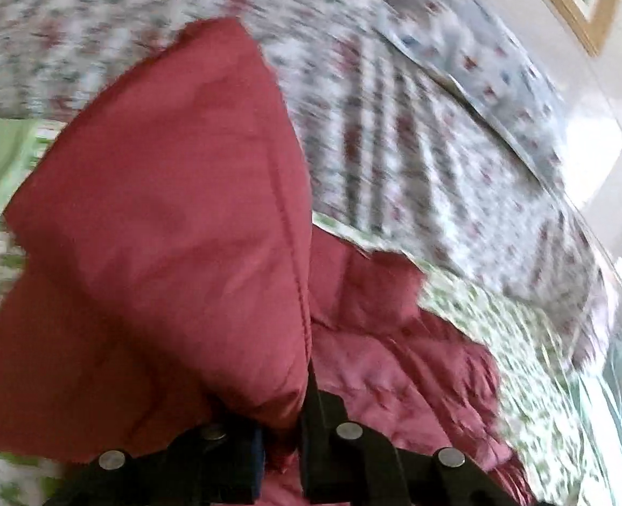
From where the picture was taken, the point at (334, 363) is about 267mm away.
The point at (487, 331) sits 567mm from the camera.
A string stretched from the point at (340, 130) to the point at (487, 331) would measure 457mm.
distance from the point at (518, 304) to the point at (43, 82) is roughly 1000mm
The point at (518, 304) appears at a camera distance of 702mm.
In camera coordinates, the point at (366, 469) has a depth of 59mm.
